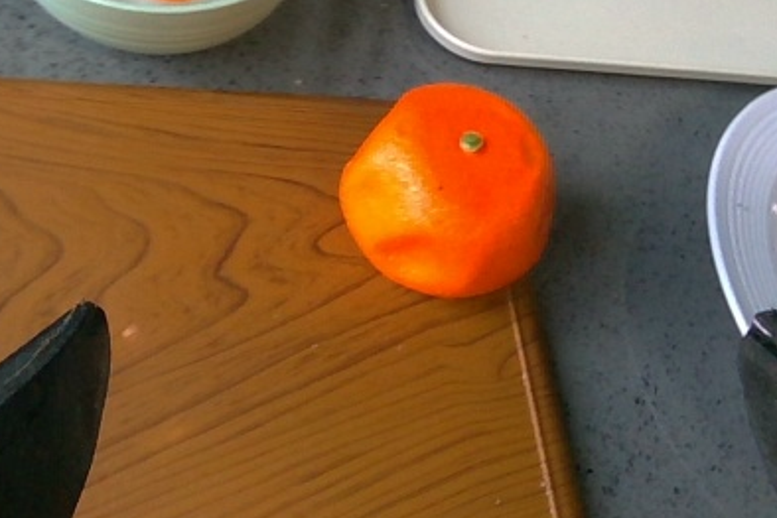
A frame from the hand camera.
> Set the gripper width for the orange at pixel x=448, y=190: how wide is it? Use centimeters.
6.9cm
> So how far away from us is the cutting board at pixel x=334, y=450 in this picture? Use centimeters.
24.7cm
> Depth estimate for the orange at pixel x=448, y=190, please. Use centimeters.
24.4cm
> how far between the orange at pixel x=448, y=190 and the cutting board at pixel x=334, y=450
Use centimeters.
8.9cm
